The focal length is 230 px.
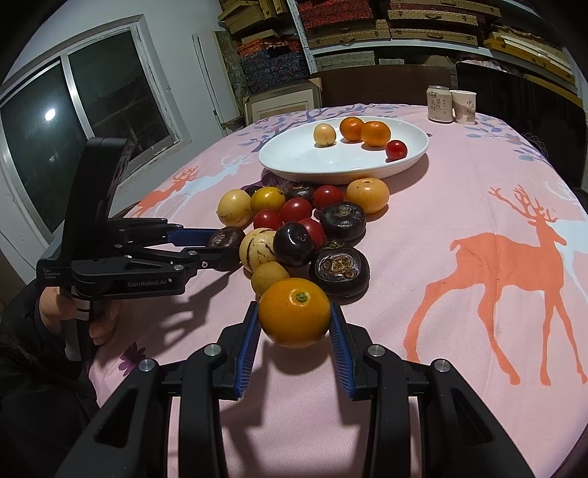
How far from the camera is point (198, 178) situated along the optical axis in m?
0.421

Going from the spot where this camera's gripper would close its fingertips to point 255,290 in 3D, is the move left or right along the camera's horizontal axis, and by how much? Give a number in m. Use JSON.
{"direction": "left", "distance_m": 0.030}

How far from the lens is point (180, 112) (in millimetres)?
1170

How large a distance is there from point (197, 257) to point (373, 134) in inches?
11.41

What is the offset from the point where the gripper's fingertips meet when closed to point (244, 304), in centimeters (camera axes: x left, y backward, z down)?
(4.1, -4.2, 0.6)

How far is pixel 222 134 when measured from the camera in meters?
1.494

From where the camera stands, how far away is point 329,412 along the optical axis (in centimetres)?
10.0

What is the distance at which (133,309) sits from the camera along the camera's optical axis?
0.638ft

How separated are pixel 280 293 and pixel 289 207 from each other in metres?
0.128

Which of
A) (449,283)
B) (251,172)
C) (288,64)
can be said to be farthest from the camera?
(288,64)

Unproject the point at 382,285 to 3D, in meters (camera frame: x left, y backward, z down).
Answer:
(-0.062, -0.153, 0.025)

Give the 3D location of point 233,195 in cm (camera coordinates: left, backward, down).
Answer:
(6.7, -23.6, -6.1)

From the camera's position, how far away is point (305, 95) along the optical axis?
1239mm

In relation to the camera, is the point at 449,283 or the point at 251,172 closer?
the point at 449,283

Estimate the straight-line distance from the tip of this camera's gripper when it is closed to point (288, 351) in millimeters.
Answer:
29

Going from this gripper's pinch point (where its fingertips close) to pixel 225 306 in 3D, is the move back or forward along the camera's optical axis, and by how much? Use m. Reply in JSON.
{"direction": "forward", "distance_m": 0.045}

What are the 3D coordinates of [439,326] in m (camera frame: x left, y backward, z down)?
(-0.091, -0.116, 0.048)

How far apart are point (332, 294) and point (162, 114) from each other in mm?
1658

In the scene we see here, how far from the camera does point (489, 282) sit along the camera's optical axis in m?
0.122

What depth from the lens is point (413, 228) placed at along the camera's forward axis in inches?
7.24

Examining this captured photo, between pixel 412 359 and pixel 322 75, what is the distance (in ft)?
5.174

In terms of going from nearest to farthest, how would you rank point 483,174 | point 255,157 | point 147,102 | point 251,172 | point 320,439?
1. point 320,439
2. point 483,174
3. point 251,172
4. point 255,157
5. point 147,102

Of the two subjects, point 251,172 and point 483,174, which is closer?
point 483,174

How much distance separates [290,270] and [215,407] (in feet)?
0.432

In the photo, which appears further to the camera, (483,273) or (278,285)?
(483,273)

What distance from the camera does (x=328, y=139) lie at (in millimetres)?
341

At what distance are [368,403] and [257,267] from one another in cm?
11.9
